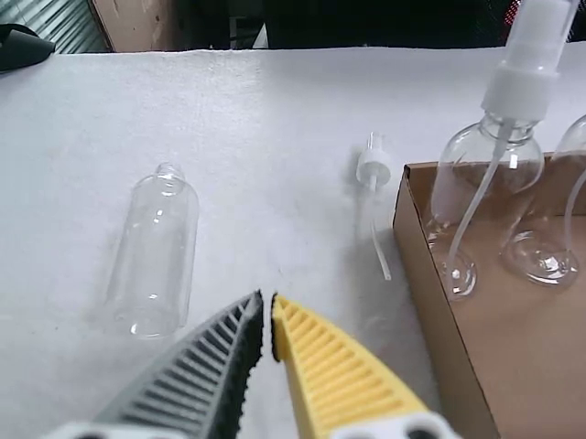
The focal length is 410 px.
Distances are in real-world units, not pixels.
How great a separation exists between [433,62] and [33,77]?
1.311 feet

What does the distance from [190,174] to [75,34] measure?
2.748 feet

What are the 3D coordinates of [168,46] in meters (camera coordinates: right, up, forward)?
(-0.384, 0.531, 1.260)

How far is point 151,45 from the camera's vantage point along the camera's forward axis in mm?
1166

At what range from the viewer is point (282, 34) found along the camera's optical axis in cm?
59.9

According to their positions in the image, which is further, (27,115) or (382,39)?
(382,39)

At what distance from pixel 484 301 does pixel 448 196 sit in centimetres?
7.6

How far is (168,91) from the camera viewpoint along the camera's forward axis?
15.40 inches

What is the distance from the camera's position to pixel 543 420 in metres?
0.19

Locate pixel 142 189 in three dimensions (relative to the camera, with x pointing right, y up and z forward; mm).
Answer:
(-108, 22, 294)

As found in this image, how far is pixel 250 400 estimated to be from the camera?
0.644 ft

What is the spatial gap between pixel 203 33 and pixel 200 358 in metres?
1.60

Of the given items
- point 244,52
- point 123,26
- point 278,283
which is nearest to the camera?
point 278,283

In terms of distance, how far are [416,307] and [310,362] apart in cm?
13.7

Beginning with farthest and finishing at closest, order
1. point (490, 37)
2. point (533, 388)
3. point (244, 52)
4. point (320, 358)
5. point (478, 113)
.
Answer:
point (490, 37) > point (244, 52) > point (478, 113) > point (533, 388) > point (320, 358)

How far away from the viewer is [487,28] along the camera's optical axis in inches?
20.41

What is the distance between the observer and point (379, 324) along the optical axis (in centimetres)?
22.0

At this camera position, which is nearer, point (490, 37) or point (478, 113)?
point (478, 113)

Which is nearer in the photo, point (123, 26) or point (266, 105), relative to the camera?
point (266, 105)

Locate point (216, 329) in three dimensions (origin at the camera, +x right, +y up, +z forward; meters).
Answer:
(-0.021, -0.030, 0.112)

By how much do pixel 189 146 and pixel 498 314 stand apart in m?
0.25

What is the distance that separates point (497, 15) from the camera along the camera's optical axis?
51.0 centimetres

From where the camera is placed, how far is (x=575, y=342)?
20.9cm
